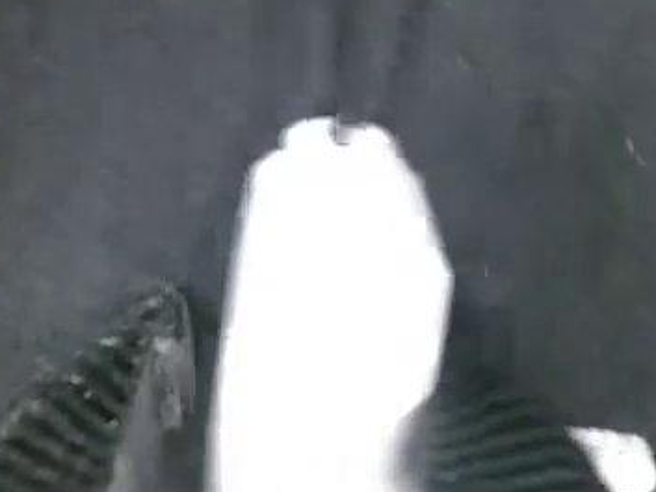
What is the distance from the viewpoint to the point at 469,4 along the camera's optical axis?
3.71 inches

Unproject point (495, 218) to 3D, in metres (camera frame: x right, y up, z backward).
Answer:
(0.021, 0.004, -0.109)

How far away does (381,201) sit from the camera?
3.93 inches

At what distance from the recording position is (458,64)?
9.8 cm

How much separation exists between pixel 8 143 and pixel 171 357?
0.04 metres

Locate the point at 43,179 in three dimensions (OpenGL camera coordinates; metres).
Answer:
(-0.036, 0.008, -0.104)

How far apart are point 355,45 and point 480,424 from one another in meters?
0.05

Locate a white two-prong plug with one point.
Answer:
[333, 255]

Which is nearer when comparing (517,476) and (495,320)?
(517,476)

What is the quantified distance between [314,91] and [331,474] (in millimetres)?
46

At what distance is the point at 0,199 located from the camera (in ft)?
0.35

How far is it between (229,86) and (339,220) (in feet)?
0.07

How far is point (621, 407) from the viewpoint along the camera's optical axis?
0.12 metres

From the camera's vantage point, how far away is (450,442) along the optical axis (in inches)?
3.87

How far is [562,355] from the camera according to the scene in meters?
0.12

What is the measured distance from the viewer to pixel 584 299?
0.377 ft
